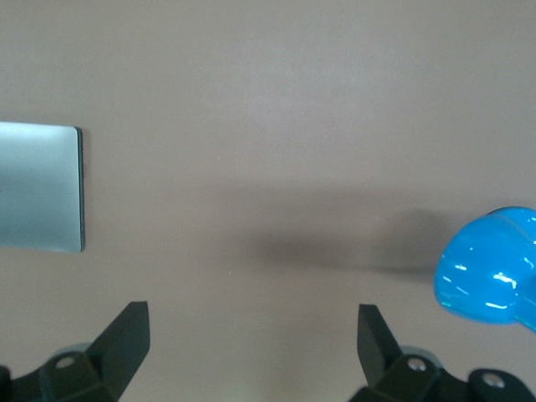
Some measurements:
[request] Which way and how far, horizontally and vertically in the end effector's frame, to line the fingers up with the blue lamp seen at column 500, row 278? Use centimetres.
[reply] right 21.2 cm, down 4.5 cm
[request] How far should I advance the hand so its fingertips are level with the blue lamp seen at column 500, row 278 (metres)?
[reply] 0.150 m
